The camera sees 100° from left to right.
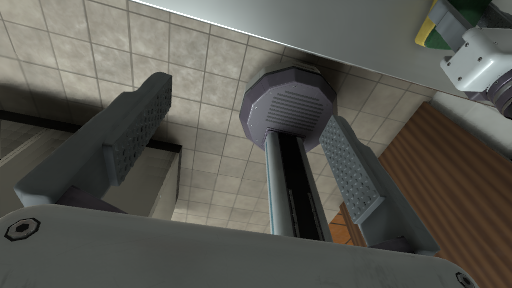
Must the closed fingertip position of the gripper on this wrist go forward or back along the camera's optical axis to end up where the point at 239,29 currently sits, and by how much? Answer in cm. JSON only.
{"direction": "forward", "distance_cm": 17.9}

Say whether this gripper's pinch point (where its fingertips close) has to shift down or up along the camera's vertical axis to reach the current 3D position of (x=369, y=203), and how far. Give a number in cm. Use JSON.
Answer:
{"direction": "down", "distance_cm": 4.9}

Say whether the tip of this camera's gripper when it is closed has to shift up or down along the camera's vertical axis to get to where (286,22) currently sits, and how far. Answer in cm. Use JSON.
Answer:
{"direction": "up", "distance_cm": 15.6}

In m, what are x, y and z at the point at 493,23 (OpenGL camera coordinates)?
(0.303, 0.154, -0.276)

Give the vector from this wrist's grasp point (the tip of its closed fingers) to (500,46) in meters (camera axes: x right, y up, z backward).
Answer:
(0.234, 0.070, -0.061)

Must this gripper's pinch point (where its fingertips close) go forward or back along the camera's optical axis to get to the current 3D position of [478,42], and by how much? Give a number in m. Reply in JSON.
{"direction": "forward", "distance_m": 0.071}

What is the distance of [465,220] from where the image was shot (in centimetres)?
101.0

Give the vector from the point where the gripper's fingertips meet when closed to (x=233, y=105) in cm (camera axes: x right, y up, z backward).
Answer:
(-14.1, 22.2, -122.6)

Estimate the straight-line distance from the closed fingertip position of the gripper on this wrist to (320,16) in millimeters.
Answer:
254

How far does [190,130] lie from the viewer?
148.1cm

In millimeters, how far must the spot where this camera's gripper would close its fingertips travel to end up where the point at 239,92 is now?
1213

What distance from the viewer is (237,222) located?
2.145 metres

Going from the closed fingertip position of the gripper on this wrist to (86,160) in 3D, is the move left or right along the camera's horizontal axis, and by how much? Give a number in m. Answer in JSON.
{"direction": "left", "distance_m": 0.050}

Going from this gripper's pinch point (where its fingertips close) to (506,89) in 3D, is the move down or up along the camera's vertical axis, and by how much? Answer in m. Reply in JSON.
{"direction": "up", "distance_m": 0.031}

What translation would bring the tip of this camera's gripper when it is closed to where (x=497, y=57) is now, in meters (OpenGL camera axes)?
(0.227, 0.059, -0.058)

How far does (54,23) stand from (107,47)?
9.66 inches

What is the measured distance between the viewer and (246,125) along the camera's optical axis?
46.46 inches

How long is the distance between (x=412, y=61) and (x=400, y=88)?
116.0 cm

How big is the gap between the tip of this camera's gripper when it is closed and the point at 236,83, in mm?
1193

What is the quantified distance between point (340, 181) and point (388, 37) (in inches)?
12.64
